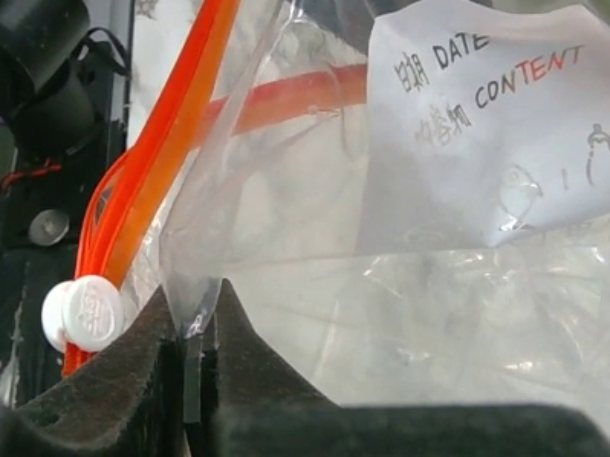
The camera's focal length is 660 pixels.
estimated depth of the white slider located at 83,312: 13.0 centimeters
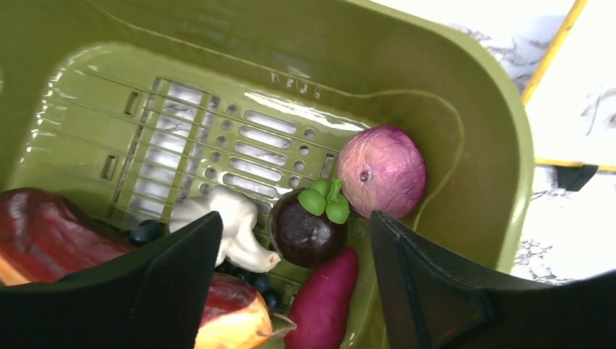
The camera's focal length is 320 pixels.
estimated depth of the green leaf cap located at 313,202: 23.4 centimeters
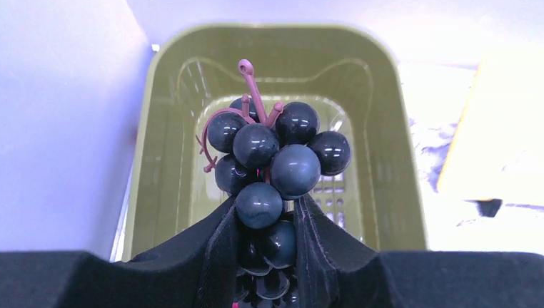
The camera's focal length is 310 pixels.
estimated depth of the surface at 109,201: 43.7 centimeters
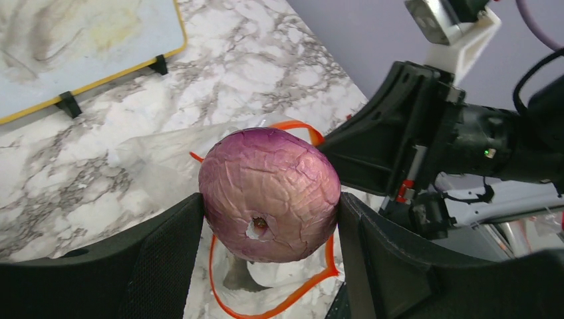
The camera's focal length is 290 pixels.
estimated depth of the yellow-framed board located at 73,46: 35.6 centimeters
